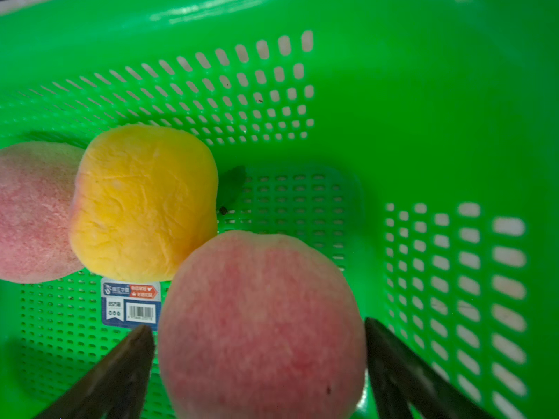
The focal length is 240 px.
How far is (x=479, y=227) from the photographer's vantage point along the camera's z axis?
0.261 ft

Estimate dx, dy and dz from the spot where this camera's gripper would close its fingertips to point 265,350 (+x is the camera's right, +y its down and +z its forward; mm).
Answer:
(4, -11, -28)

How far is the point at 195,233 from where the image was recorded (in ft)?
0.31

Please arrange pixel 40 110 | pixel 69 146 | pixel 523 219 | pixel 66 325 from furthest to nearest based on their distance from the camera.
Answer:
pixel 66 325 → pixel 69 146 → pixel 40 110 → pixel 523 219

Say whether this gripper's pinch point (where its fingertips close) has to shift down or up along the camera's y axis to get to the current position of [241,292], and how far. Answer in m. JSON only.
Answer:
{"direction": "up", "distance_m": 0.024}

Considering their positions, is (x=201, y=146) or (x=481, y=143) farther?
(x=201, y=146)

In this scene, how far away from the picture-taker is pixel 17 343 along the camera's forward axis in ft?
0.61

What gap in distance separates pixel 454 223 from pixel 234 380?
0.09 m

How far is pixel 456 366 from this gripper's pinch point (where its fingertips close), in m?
0.07

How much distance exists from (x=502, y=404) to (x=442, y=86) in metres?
0.09

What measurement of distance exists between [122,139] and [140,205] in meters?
0.03

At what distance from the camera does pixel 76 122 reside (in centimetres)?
11.0

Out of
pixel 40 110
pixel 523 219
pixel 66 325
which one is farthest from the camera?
pixel 66 325

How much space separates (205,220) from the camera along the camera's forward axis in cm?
9.9

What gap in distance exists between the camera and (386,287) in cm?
13.7

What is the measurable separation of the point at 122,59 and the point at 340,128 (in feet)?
0.29

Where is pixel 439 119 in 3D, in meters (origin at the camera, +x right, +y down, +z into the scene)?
(0.050, -0.027, 0.078)

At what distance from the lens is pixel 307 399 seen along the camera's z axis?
0.216ft

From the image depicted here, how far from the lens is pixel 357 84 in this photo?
0.08 m

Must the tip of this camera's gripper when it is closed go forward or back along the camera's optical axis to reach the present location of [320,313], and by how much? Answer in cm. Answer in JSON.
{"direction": "back", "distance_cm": 2.3}

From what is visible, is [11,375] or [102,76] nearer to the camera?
[102,76]

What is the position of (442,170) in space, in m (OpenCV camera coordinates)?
(0.055, -0.013, 0.087)

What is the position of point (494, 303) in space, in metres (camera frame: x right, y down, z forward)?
(0.064, 0.026, 0.078)

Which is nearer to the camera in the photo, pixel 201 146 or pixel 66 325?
pixel 201 146

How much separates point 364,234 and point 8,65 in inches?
6.92

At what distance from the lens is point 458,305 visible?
3.64 inches

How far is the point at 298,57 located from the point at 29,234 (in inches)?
5.72
